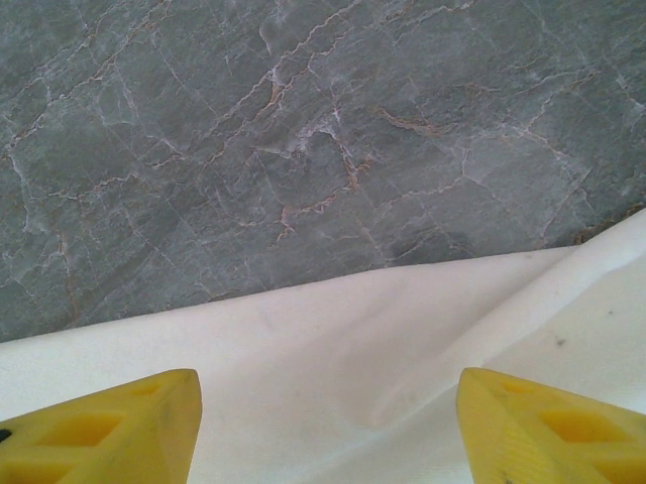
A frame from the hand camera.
[request] Estimate depth: the point at (56, 166). (in metres) Return JSON.
[reply] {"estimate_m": 0.183}
[request] How far into the scene is the point at (277, 426), counting from the camera? (in metres) Return JSON.
[reply] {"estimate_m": 0.149}
[request] How far off is the point at (581, 411) from whoever took this picture? (in metres) Return JSON.
[reply] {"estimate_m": 0.070}
